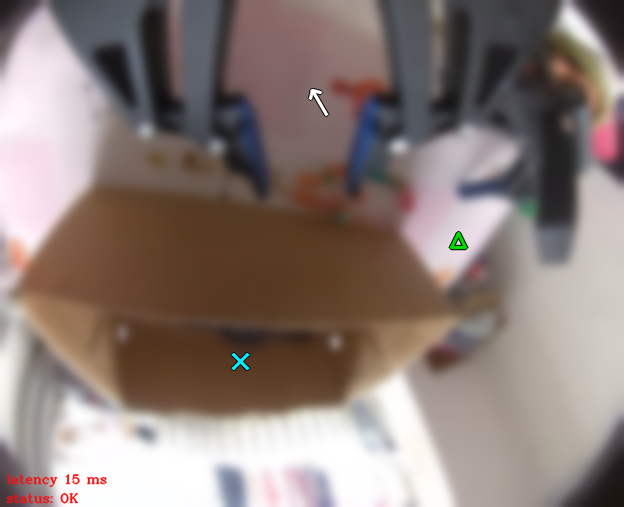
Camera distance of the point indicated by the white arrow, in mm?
116

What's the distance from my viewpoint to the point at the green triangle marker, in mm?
245

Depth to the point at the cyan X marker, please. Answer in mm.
263

